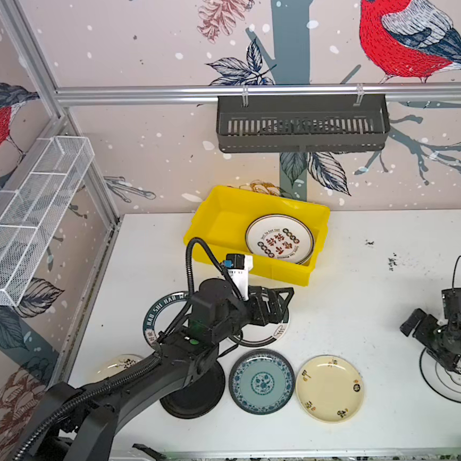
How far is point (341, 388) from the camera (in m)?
0.874
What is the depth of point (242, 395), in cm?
86.8
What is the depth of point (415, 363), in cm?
92.0
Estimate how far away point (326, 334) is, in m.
0.980
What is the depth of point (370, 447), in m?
0.808
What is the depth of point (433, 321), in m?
0.849
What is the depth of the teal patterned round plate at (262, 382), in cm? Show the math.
Physical size ~ 14.7 cm
Endpoints: (239, 405), (285, 359)
Size in the image = sqrt((285 - 239)**2 + (405 - 359)**2) = 65 px
Focal length ~ 390 px
Depth = focal length * physical size / size in the image = 390 * 14.7 / 65 = 88.2 cm
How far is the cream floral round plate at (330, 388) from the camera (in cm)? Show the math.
Physical size ~ 14.3 cm
Endpoints: (306, 364), (353, 411)
Size in the image = sqrt((353 - 306)**2 + (411 - 364)**2) = 66 px
Depth = focal length * physical size / size in the image = 390 * 14.3 / 66 = 84.5 cm
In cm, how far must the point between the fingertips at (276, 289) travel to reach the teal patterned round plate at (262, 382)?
22.5
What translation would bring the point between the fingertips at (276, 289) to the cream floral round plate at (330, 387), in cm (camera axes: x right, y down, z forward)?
12.2, 22.5, 3.2
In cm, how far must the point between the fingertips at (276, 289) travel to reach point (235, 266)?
13.4
